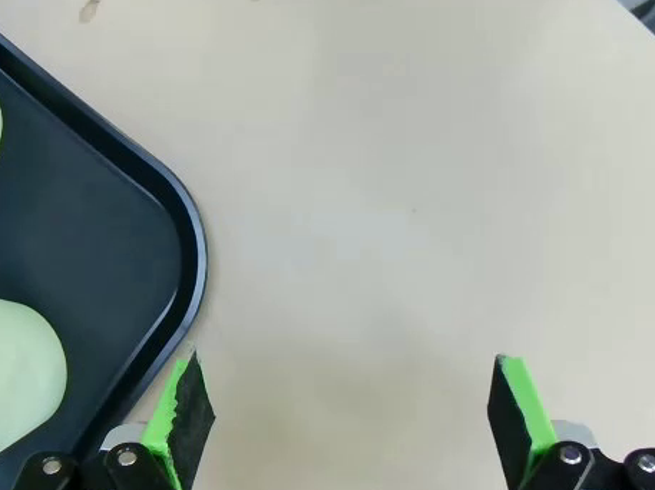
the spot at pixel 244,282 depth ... 24.8 centimeters
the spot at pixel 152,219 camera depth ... 24.5 centimeters
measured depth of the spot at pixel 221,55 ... 26.0 centimeters
